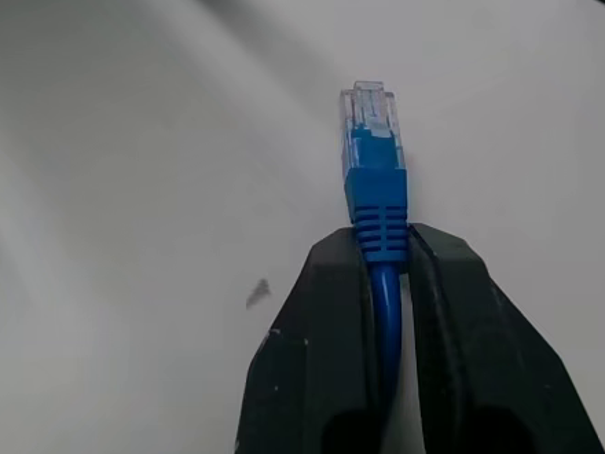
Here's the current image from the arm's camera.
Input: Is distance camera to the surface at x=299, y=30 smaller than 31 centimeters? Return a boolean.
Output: True
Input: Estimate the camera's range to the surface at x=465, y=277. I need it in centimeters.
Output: The surface at x=465, y=277 has a depth from the camera of 7.5 centimeters.
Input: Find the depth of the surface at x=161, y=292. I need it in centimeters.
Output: The z-distance from the camera to the surface at x=161, y=292 is 10.7 centimeters.
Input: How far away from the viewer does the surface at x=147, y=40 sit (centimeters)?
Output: Along the camera's viewing axis, the surface at x=147, y=40 is 14.2 centimeters out.
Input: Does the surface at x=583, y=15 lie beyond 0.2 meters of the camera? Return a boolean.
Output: False
